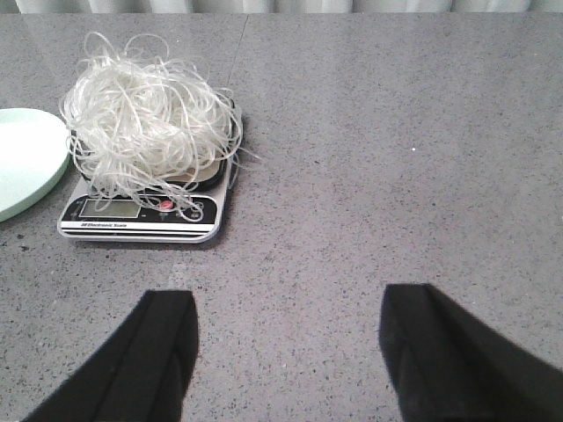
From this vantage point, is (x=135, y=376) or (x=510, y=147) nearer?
(x=135, y=376)

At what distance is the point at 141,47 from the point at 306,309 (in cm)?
50.0

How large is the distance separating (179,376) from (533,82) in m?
0.607

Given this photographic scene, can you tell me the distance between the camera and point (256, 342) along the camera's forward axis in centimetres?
33.4

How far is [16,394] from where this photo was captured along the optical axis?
0.314 meters

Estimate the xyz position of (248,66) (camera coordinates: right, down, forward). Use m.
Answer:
(-0.042, -0.189, 0.611)

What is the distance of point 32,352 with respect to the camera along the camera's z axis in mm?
335

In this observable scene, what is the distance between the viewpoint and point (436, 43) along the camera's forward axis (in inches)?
24.91

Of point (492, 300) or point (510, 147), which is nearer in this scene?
point (492, 300)

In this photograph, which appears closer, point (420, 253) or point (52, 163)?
point (420, 253)

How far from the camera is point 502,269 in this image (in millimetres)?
370

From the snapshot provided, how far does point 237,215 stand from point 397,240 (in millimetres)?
151

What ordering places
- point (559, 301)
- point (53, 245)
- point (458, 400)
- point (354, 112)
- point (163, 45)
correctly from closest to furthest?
point (458, 400) < point (559, 301) < point (53, 245) < point (354, 112) < point (163, 45)

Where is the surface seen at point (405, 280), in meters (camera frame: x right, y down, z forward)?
(0.107, 0.068, 0.367)

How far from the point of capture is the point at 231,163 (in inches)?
17.72

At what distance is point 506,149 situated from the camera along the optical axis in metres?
0.473

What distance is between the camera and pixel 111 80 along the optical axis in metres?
0.409

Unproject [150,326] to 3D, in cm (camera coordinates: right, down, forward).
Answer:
(-2.8, 2.7, 9.4)

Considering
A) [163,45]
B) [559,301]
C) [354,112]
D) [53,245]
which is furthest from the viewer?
[163,45]

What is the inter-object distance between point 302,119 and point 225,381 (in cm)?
31.7

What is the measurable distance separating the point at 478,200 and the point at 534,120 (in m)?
0.158

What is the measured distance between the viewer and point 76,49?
66.1 cm
